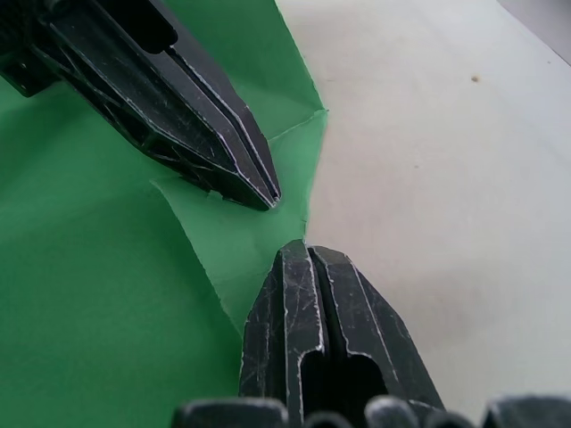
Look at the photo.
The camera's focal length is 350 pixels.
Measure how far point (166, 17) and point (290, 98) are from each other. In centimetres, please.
5.1 centimetres.
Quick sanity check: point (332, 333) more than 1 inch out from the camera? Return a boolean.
True
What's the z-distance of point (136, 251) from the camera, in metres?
0.101 metres.
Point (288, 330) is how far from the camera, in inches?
2.4 inches.
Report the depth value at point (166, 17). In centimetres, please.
9.3 centimetres.
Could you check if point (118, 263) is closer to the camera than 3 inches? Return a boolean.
False
